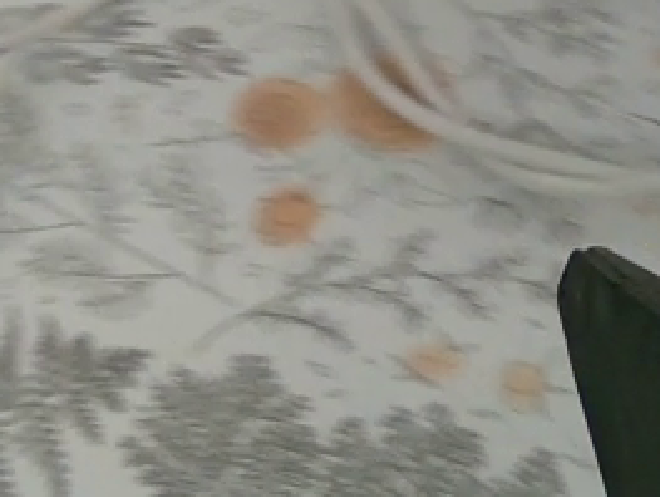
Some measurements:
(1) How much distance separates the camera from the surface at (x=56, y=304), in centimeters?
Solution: 33.5 centimeters
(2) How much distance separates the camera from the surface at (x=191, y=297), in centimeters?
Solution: 33.2 centimeters
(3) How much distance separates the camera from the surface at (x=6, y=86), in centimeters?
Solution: 36.1 centimeters
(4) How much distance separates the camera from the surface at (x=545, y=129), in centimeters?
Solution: 33.9 centimeters
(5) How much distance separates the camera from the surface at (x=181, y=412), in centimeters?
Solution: 32.1 centimeters
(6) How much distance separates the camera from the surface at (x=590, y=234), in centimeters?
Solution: 32.7 centimeters
